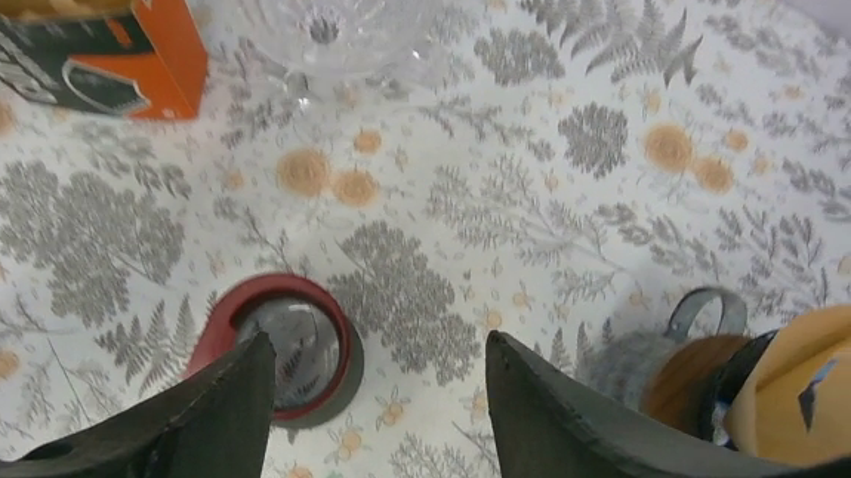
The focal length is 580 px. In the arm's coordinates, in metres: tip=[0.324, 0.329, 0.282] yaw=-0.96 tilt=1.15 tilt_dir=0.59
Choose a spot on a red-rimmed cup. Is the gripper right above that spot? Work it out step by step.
Red-rimmed cup: at (315, 342)
Spot straight below the gripper: (371, 408)
Offset right in the picture ≈ -0.040 m
Offset up in the picture ≈ 0.046 m
Picture right, in the arm's axes = (cos(yaw), sin(yaw)) = (cos(-0.96), sin(-0.96)) = (0.574, -0.819)
Picture up, in the arm's axes = (-sin(yaw), cos(yaw)) = (0.819, 0.574)
Move = offset right × picture right + offset up × picture up = -0.040 × (0.574, -0.819) + 0.046 × (0.819, 0.574) = (0.015, 0.059) m
Target = tip + move = (0.324, 0.329) + (0.015, 0.059) = (0.339, 0.388) m
Distance to move = √(0.015² + 0.059²) = 0.061 m
Lined up (within 0.02 m)? 0.061 ≥ 0.02, so no
